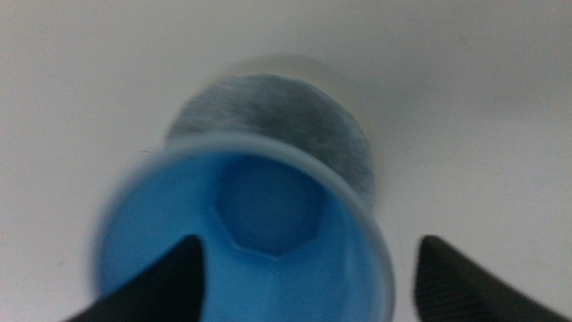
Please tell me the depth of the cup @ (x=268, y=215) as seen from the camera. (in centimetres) 16.7 cm.
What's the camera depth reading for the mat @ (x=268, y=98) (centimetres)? 16.3 cm.
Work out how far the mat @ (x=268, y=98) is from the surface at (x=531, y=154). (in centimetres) 10.8 cm.
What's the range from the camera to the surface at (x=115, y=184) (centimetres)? 17.6 cm.
